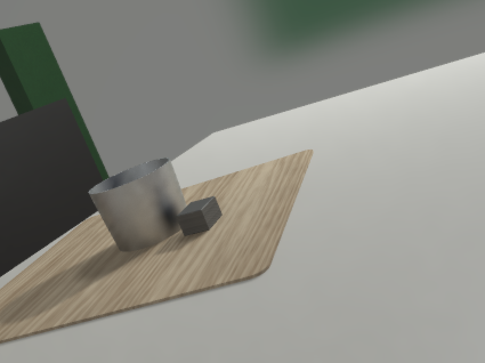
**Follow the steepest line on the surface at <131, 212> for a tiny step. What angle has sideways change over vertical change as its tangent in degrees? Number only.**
3

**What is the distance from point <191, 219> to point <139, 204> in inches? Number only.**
2

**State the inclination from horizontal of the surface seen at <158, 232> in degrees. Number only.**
86

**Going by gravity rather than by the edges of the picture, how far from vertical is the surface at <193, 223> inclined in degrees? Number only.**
0

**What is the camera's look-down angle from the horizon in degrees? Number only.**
14

